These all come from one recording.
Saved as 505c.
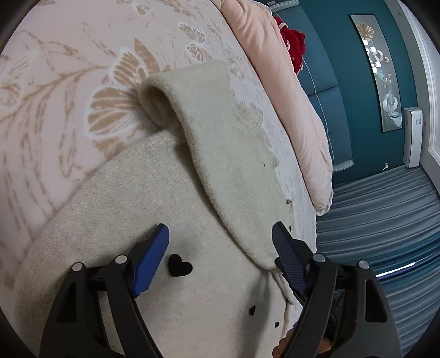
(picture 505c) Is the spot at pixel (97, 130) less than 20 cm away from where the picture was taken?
Yes.

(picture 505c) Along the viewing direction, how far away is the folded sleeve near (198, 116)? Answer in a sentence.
I'd estimate 14.0 cm.

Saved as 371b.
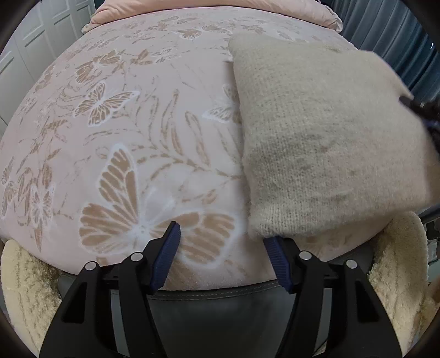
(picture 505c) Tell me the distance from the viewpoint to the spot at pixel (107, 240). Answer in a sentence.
I'd say 7.7 cm.

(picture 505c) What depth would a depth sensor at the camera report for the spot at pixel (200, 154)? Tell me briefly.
Depth: 14.1 cm.

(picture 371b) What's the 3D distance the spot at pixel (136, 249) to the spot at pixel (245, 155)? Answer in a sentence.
They're about 11.9 cm apart.

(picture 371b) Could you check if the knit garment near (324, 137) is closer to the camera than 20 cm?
Yes.

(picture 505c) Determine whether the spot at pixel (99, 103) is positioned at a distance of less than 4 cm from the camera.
No.

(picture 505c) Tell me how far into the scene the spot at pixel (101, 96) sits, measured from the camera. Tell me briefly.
Around 9.3 cm.

